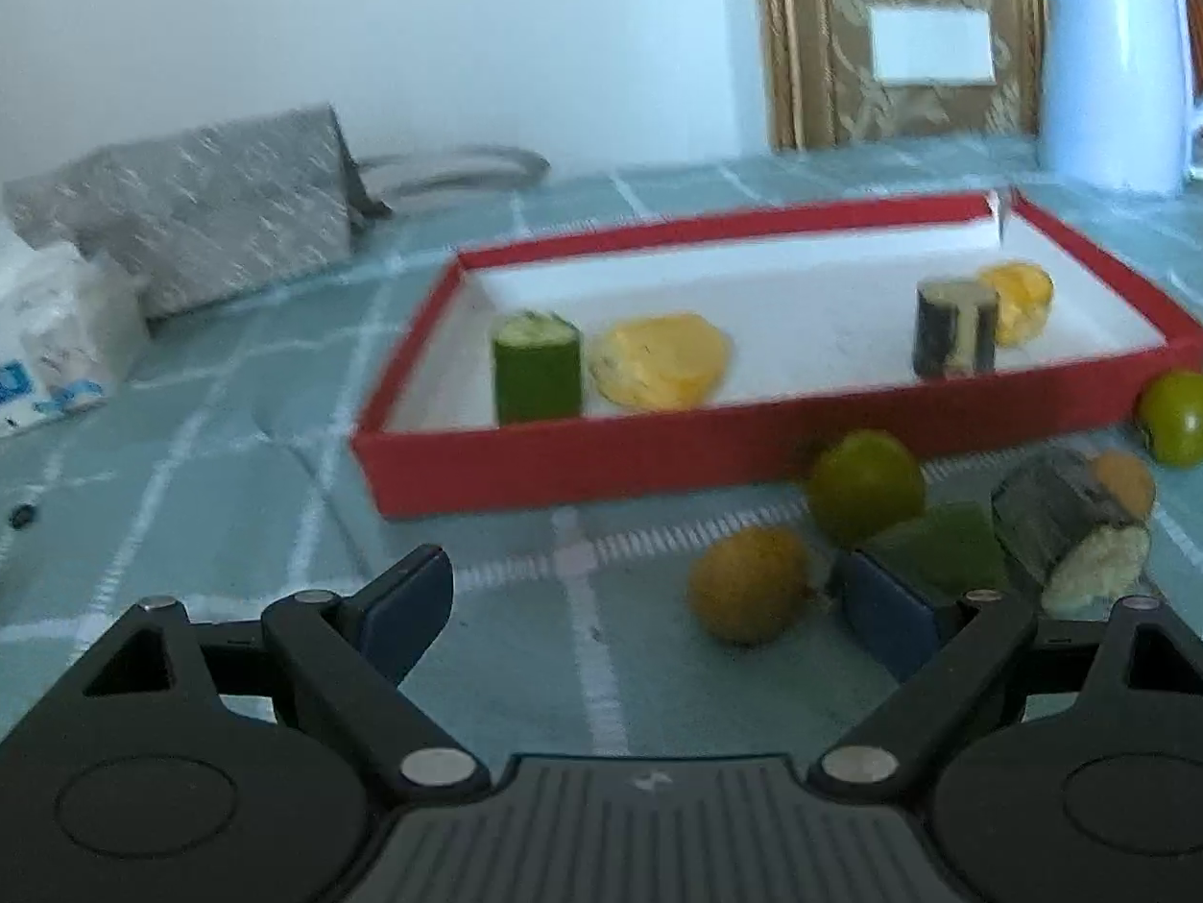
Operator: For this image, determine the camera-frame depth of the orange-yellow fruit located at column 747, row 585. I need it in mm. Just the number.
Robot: 167
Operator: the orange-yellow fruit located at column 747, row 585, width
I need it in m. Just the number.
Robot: 0.032
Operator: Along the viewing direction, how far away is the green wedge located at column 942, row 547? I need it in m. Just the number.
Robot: 0.158
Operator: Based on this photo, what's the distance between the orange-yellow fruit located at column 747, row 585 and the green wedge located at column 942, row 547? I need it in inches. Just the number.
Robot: 1.9
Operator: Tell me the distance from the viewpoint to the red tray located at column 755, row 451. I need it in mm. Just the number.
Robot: 221
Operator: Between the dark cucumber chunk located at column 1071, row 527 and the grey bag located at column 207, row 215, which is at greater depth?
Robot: grey bag
